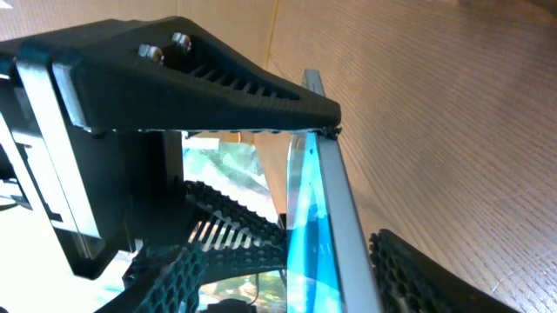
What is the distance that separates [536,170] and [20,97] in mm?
229

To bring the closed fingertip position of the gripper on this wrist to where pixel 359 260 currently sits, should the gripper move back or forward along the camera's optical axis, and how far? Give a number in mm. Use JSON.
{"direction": "back", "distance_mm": 34}

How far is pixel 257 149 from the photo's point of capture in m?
0.81

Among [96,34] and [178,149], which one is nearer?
[96,34]

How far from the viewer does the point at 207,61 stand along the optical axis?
0.11 meters

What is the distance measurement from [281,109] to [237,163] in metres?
0.84

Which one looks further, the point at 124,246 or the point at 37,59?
the point at 124,246

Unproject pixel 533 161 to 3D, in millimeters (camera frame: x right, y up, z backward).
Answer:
(145, -4, -158)

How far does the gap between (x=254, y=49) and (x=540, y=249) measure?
2.162 ft

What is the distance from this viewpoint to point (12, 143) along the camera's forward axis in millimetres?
78

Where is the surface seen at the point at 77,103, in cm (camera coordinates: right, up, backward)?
(-4.8, 1.3, -6.8)

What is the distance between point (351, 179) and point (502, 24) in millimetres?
204

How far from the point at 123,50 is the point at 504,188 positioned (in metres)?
0.21

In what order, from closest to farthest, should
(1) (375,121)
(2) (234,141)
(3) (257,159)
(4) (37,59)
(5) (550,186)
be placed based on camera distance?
(4) (37,59) → (5) (550,186) → (1) (375,121) → (2) (234,141) → (3) (257,159)

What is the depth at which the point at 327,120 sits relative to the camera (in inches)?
3.55

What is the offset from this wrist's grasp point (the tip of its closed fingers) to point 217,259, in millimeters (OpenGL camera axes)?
(-26, -12, -32)

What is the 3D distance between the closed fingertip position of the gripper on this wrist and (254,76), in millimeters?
63

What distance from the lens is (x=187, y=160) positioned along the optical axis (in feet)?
2.83

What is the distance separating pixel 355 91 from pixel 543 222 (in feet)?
0.71

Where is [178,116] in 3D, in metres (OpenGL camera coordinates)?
(-0.026, 0.011, -0.076)

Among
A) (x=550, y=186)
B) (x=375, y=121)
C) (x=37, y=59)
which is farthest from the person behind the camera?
(x=375, y=121)

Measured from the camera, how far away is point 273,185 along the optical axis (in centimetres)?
65.0

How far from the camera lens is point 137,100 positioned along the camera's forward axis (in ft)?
0.23

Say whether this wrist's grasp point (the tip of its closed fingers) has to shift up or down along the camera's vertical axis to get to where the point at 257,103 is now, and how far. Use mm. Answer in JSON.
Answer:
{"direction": "up", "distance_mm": 50}

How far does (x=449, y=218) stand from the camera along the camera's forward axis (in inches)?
8.19

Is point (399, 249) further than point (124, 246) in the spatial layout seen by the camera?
No

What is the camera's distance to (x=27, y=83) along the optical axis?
0.215 ft
